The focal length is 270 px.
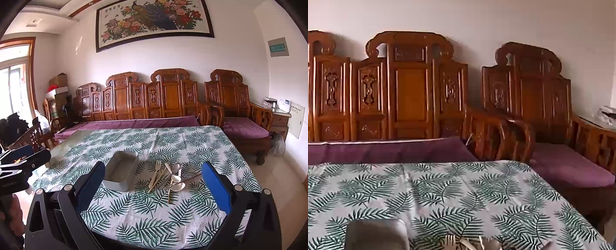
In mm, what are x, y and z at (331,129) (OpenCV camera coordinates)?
(-749, 11, 1420)

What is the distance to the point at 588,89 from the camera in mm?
1995

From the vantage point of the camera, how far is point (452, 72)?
1.622 meters

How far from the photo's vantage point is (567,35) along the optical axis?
1864 millimetres

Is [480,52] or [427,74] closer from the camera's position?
[427,74]

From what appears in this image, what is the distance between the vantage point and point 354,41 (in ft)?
4.829

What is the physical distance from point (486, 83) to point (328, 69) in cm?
96.3

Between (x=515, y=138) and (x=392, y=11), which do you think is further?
(x=392, y=11)

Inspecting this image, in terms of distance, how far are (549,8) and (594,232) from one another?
1.633 meters

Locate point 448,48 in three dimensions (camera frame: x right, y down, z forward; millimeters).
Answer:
(-67, -471, 1599)

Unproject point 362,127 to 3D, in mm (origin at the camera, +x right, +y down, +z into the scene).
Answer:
(-567, 7, 1476)

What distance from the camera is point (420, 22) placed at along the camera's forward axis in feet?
5.129

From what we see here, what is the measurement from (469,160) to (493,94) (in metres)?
0.577

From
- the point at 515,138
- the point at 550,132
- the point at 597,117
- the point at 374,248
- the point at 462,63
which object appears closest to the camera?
the point at 374,248

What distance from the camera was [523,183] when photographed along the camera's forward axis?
0.888 m

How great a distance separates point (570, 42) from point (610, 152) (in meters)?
0.868

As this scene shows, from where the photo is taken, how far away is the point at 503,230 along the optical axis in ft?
2.025

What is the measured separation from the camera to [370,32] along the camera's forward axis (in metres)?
1.490

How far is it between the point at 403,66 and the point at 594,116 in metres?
1.519

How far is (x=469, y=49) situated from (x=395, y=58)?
47.0cm

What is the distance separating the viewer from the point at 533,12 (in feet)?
5.742

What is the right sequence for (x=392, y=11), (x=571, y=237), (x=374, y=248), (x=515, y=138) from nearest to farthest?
(x=374, y=248)
(x=571, y=237)
(x=515, y=138)
(x=392, y=11)

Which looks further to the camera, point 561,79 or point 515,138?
point 561,79
